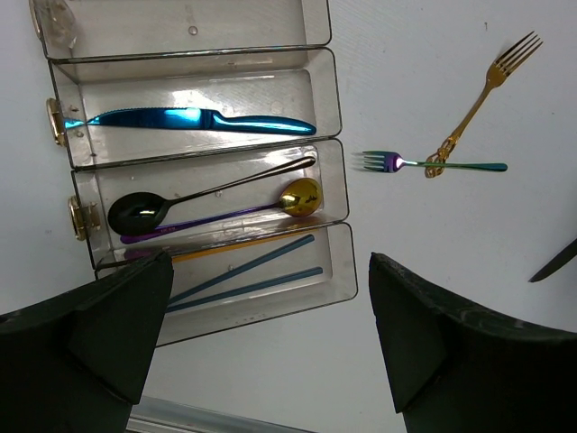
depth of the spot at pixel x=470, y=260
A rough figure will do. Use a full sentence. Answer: The spot at pixel x=470, y=260 has a depth from the camera of 18 inches.
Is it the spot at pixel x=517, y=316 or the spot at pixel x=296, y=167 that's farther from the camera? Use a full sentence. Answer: Between the spot at pixel x=517, y=316 and the spot at pixel x=296, y=167, the more distant from the lens is the spot at pixel x=517, y=316.
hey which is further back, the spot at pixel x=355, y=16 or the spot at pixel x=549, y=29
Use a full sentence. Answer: From the camera's viewpoint, the farther of the spot at pixel x=355, y=16 and the spot at pixel x=549, y=29 is the spot at pixel x=549, y=29.
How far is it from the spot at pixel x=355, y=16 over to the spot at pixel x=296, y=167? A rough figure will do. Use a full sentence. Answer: The vector from the spot at pixel x=355, y=16 to the spot at pixel x=296, y=167 has a length of 7 inches.
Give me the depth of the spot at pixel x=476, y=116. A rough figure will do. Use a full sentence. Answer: The distance between the lens and the spot at pixel x=476, y=116 is 17 inches.
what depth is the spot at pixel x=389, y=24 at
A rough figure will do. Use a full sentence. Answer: Along the camera's viewing axis, the spot at pixel x=389, y=24 is 15 inches out.
